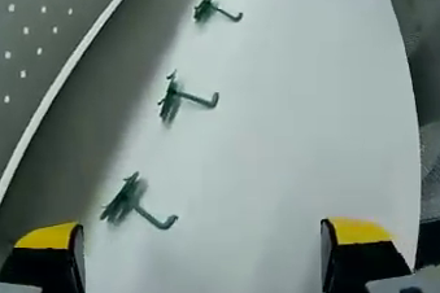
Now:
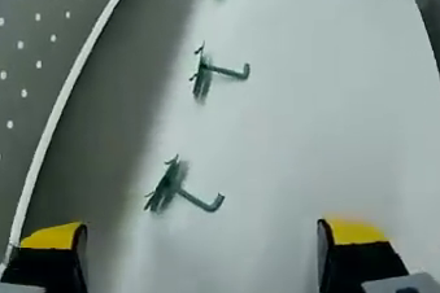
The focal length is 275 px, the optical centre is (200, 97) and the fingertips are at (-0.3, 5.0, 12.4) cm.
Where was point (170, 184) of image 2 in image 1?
[128, 199]
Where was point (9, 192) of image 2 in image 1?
out of view
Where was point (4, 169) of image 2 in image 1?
out of view
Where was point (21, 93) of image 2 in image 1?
[4, 99]
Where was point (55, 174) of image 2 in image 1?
[28, 177]
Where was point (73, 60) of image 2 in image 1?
[56, 73]
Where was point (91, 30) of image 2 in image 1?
[76, 47]
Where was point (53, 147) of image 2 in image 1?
[30, 152]
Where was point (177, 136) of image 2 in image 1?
[141, 153]
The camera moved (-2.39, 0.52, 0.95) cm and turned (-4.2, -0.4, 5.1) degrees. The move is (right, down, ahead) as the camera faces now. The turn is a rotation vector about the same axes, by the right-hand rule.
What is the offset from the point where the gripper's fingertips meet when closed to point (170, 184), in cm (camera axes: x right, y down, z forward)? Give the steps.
Same point in image 1: (128, 199)
Lens distortion: too large to triangulate
Estimated depth ≈ 18.4 cm
Right of the camera ≈ -2.1 cm
Down from the camera ≈ 6.1 cm
Offset = (right, down, depth) - fingertips = (-2.1, 6.1, 18.4) - (-0.3, 5.0, 12.4) = (-1.8, 1.1, 6.0) cm
Is that point where the fingertips would close? no
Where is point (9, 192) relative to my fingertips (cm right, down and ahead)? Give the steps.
Same point in image 1: out of view, so can't triangulate
Estimated depth ≈ 16.3 cm
Right of the camera ≈ -14.6 cm
Down from the camera ≈ 7.3 cm
Offset = (right, down, depth) - fingertips = (-14.6, 7.3, 16.3) - (-0.3, 5.0, 12.4) = (-14.3, 2.3, 3.9) cm
Is that point where the fingertips would close? no
